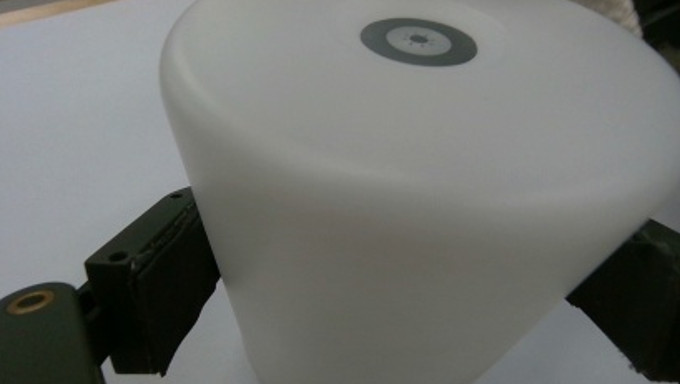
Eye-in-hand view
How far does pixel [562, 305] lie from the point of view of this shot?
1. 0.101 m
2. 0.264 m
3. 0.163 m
3.
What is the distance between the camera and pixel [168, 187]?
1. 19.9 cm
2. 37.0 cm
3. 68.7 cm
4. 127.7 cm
1.
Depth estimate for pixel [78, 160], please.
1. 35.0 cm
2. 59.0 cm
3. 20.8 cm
3.
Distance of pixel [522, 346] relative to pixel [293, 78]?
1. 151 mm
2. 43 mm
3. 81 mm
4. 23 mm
1.
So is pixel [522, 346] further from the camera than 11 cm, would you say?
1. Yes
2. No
1.
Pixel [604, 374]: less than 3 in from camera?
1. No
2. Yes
1.
